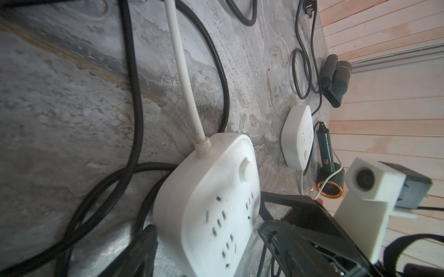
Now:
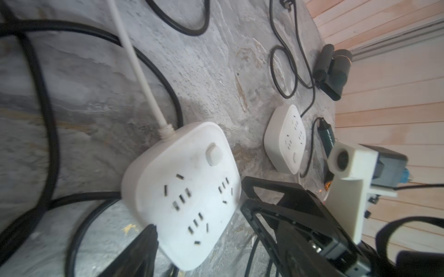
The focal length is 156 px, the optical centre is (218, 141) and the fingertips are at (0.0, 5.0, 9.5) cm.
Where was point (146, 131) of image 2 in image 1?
[201, 111]
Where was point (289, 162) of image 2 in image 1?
[301, 158]
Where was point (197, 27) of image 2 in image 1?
[248, 17]
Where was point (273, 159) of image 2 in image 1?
[287, 154]
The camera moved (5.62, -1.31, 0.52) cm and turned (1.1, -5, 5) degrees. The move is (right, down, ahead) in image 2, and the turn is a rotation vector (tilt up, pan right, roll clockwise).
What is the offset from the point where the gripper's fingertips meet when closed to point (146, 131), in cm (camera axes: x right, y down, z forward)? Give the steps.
Same point in image 1: (201, 111)
Lens distortion: small
Corrected for the turn = (201, 111) rotated by (-1.1, 5, -5) degrees = (212, 115)
Disparity in x = 212 − 146 = 66 px
Pixels from centre = 212 − 218 = -6 px
Depth = (focal length × move right − pixels from centre × move ahead) ÷ disparity = (156 × 5.62 − (-6) × 0.52) ÷ 66 = (876.72 − (-3.12)) ÷ 66 = 879.84 ÷ 66 = 13.3 cm
Right of the camera = (x − centre x) × depth ÷ focal length = (146 − 218) × 13.3 ÷ 156 = -6.1 cm
Down from the camera = (y − centre y) × depth ÷ focal length = (131 − 141) × 13.3 ÷ 156 = -0.9 cm
From the fingertips = (right, down, depth) − fingertips = (-6.1, -0.9, 13.3) − (0.0, 5.0, 9.5) = (-6.1, -5.9, 3.8) cm
Between the fingers? no
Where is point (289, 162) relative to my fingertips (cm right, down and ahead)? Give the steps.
Same point in image 1: (301, 158)
Lens distortion: small
Corrected for the turn = (301, 158) rotated by (-1.1, 5, -5) degrees = (321, 154)
Disparity in x = 321 − 289 = 32 px
Pixels from centre = 321 − 218 = 103 px
Depth = (focal length × move right − pixels from centre × move ahead) ÷ disparity = (156 × 5.62 − 103 × 0.52) ÷ 32 = (876.72 − 53.56) ÷ 32 = 823.16 ÷ 32 = 25.7 cm
Right of the camera ≈ 11.8 cm
Down from the camera ≈ 3.2 cm
From the fingertips = (right, down, depth) − fingertips = (11.8, 3.2, 25.7) − (0.0, 5.0, 9.5) = (11.8, -1.8, 16.2) cm
Between the fingers? no
